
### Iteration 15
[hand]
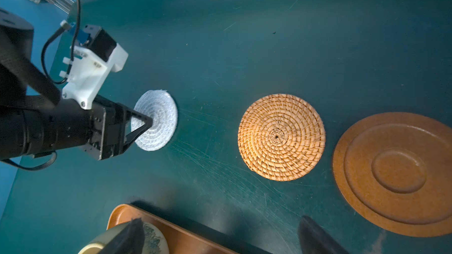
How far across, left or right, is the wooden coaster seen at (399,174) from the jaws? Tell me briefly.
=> About 18.2 centimetres right.
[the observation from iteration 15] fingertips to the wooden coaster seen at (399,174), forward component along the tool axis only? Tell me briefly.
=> Looks like 6.7 centimetres.

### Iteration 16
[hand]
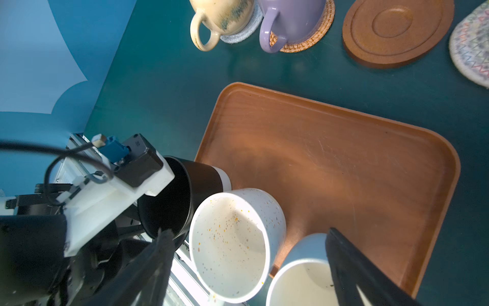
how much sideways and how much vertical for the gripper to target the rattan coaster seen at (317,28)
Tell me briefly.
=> About 11.0 centimetres right and 11.2 centimetres up.
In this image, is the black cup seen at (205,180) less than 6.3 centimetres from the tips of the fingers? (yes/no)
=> no

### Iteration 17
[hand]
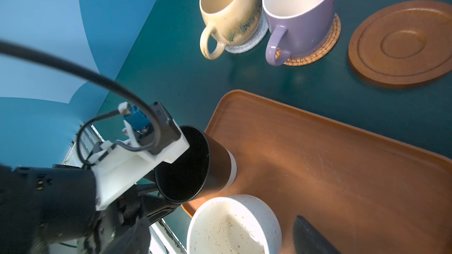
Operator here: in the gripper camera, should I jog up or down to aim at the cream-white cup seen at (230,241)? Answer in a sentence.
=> Go down.
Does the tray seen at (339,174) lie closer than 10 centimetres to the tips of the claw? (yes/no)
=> no
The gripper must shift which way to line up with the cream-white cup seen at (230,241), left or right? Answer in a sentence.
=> For the cream-white cup seen at (230,241), it's right.

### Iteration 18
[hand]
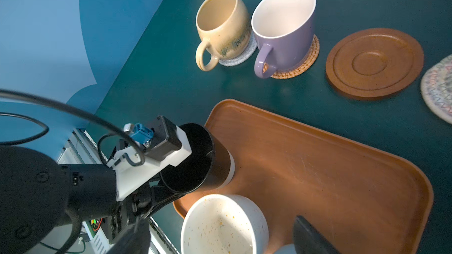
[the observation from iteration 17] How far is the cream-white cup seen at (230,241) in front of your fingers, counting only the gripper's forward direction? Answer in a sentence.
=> The cream-white cup seen at (230,241) is 8.5 centimetres ahead.
